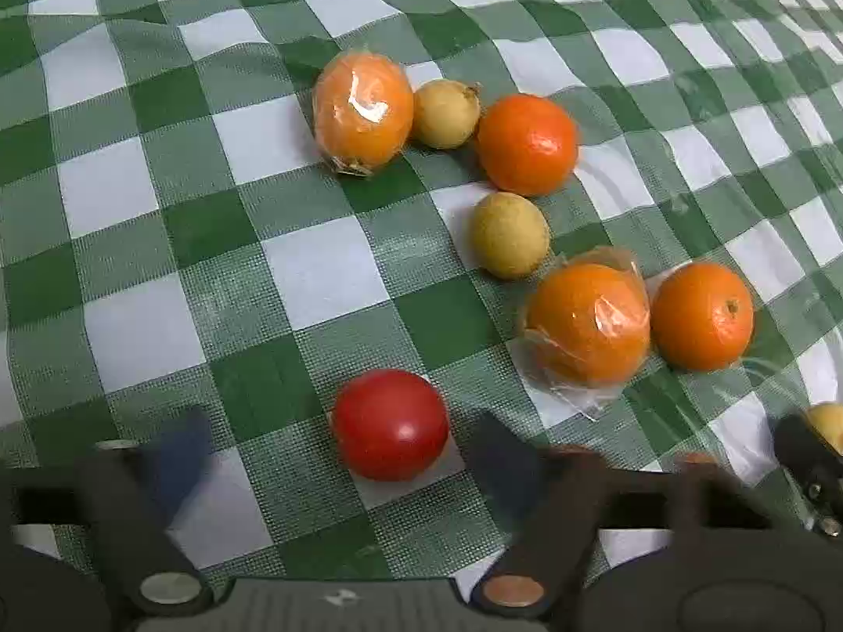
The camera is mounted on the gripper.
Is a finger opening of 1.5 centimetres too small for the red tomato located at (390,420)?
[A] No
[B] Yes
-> B
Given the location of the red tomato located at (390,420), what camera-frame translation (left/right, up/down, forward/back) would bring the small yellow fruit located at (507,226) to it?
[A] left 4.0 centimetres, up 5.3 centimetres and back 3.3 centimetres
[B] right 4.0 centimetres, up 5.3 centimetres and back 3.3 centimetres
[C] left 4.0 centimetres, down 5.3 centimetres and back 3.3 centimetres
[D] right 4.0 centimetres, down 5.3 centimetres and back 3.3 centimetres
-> C
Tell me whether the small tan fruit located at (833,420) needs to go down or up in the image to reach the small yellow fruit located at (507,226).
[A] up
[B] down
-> A
